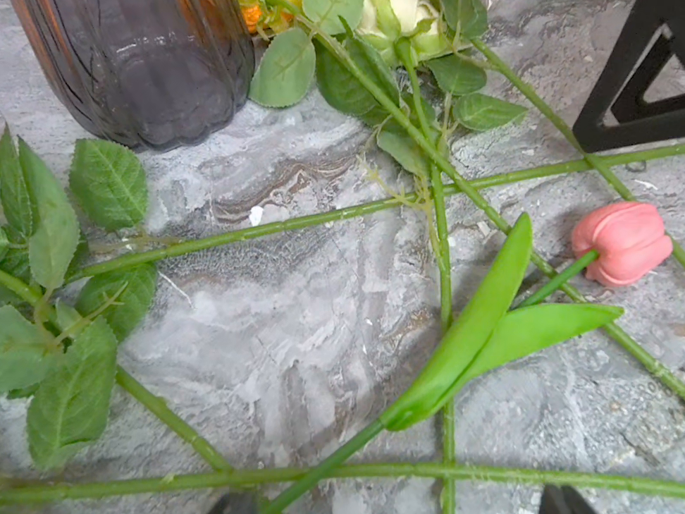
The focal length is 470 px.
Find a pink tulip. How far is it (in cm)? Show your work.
Pixel: (623, 230)
Edge pixels: (601, 208), (641, 276)
Size in pixels = √((641 - 601)² + (276 - 208)²) = 79 px
True size ≈ 3.4 cm
Distance = focal length × true size / size in pixels = 470 × 3.4 / 79 = 20.2 cm
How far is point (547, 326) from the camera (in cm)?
19.9
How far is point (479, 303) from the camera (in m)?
0.197
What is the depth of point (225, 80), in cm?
24.4
